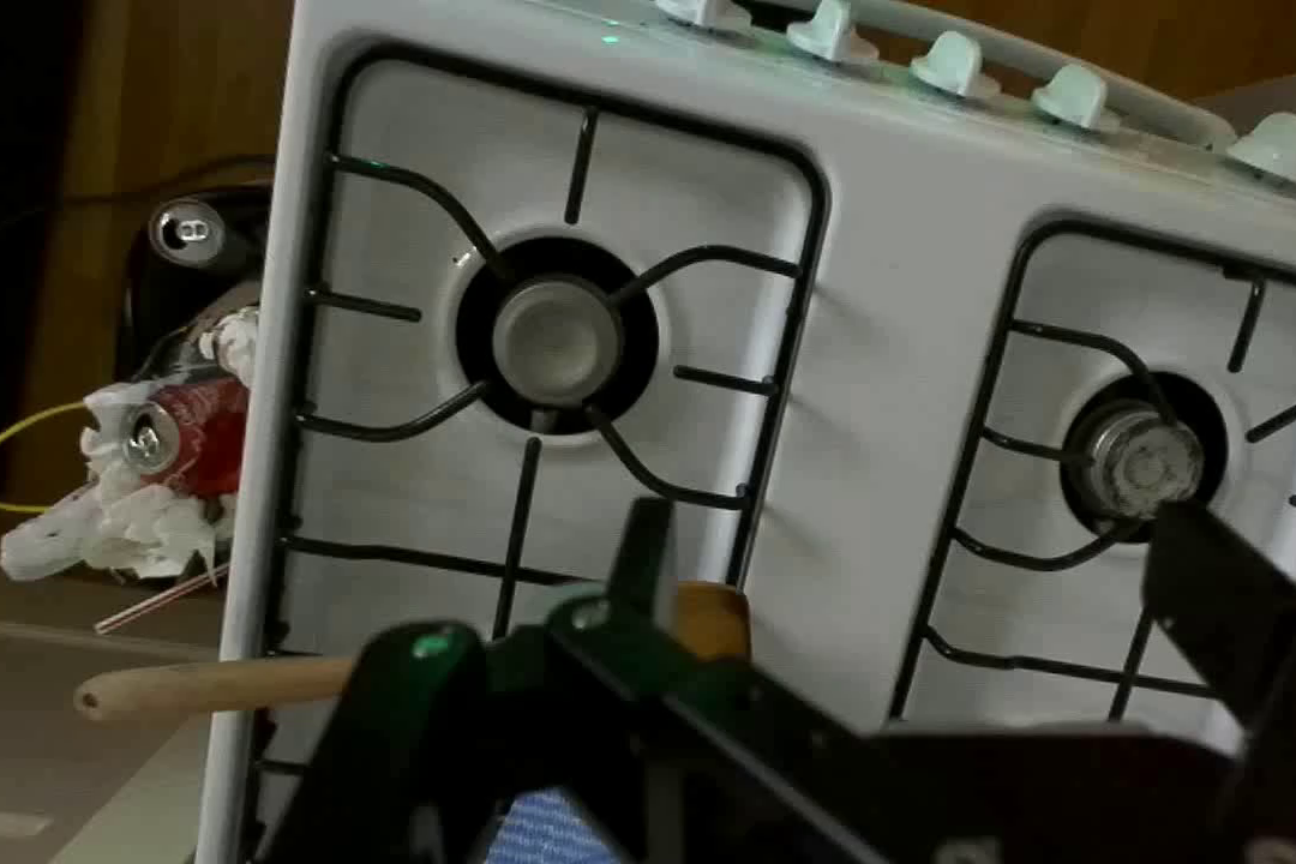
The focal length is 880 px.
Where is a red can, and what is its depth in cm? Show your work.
Pixel: (184, 430)
Edge pixels: (176, 492), (189, 382)
Size in pixels = √((189 - 176)² + (492 - 382)²) = 111 px
True size ≈ 8.3 cm
Depth = focal length · true size / size in pixels = 880 · 8.3 / 111 = 65.8 cm
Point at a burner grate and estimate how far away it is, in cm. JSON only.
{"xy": [1245, 271], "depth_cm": 47.3}
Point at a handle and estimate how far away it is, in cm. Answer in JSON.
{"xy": [1197, 127], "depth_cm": 50.1}
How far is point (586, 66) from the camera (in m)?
0.403
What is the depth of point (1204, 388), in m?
0.491
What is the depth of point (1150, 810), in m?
0.085
